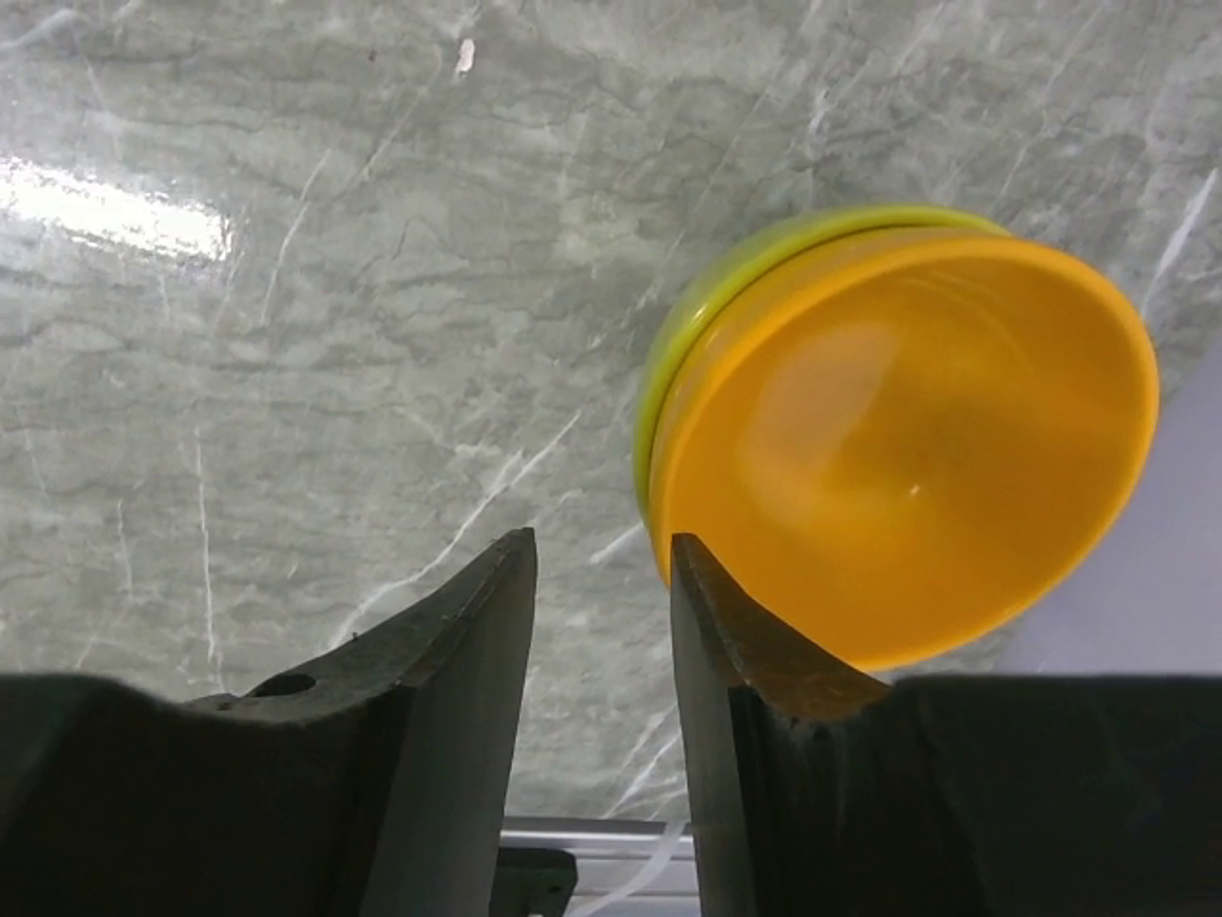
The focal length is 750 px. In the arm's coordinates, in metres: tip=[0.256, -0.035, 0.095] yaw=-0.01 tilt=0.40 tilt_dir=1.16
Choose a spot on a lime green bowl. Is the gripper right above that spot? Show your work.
Lime green bowl: at (655, 394)
Spot straight below the gripper: (564, 378)
Error right in the picture ≈ 0.017 m
Error up in the picture ≈ 0.019 m, ignoring height (the point only appears below the landing spot because of the viewpoint)
Picture right, in the arm's axes = (cos(yaw), sin(yaw)) = (cos(-0.01), sin(-0.01)) = (1.000, -0.010)
Picture up, in the arm's axes = (-sin(yaw), cos(yaw)) = (0.010, 1.000)
Move = error right * picture right + error up * picture up = 0.017 * (1.000, -0.010) + 0.019 * (0.010, 1.000) = (0.017, 0.019) m
Target = tip + move = (0.256, -0.035) + (0.017, 0.019) = (0.273, -0.016) m
Distance to move = sqrt(0.017^2 + 0.019^2) = 0.025 m
Lined up (within 0.02 m)? 0.025 >= 0.02, so no
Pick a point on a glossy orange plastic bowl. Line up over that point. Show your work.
Glossy orange plastic bowl: at (907, 449)
Spot straight below the gripper: (564, 378)
Error right in the picture ≈ 0.093 m
Error up in the picture ≈ -0.013 m
Picture right, in the arm's axes = (cos(yaw), sin(yaw)) = (cos(-0.01), sin(-0.01)) = (1.000, -0.010)
Picture up, in the arm's axes = (-sin(yaw), cos(yaw)) = (0.010, 1.000)
Move = error right * picture right + error up * picture up = 0.093 * (1.000, -0.010) + (-0.013) * (0.010, 1.000) = (0.093, -0.014) m
Target = tip + move = (0.256, -0.035) + (0.093, -0.014) = (0.349, -0.049) m
Distance to move = sqrt(0.093^2 + (-0.014)^2) = 0.094 m
Lined up before moving (within 0.02 m)? 0.094 >= 0.02, so no
